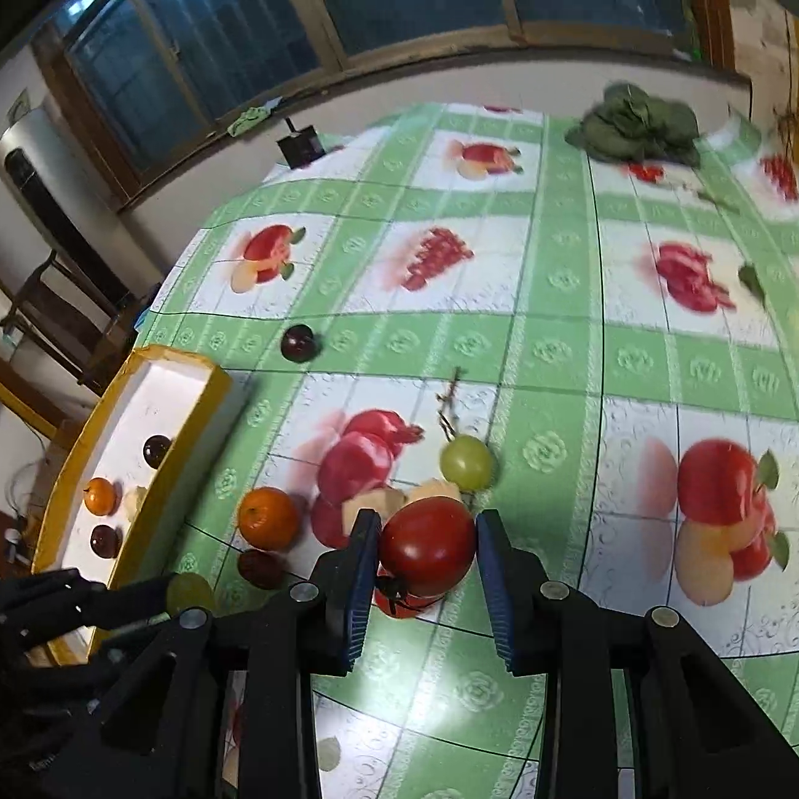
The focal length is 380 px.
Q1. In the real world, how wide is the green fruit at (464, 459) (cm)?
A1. 2.8 centimeters

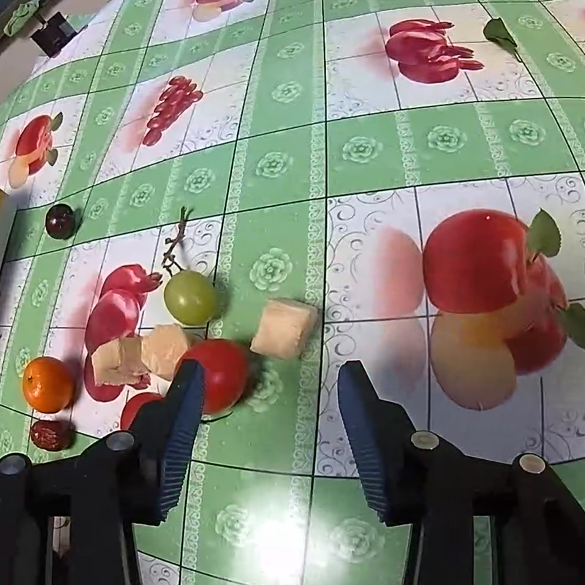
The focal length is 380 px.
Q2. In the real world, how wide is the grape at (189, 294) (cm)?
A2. 2.6 centimeters

